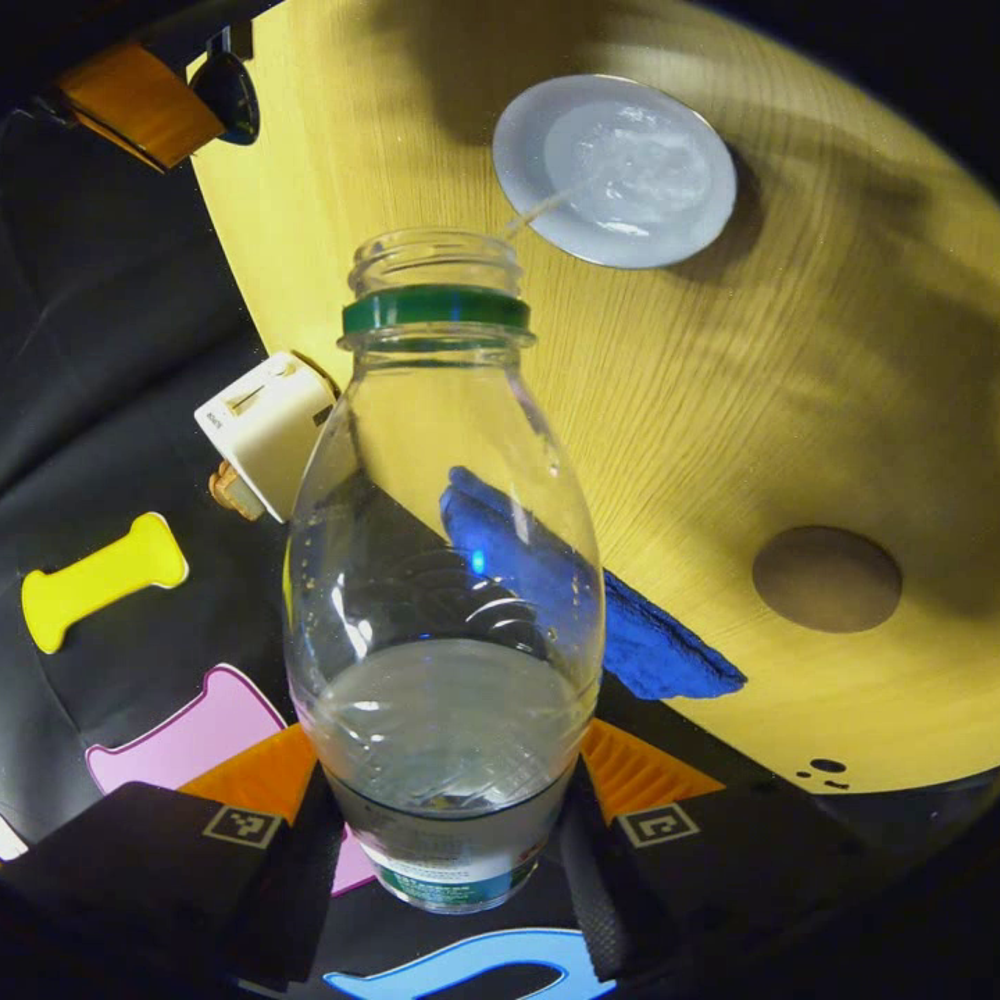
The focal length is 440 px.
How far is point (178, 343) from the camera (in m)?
0.557
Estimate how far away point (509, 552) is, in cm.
7.4
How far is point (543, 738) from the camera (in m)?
0.076
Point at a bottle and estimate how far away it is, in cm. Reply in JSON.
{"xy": [440, 560], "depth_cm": 7.3}
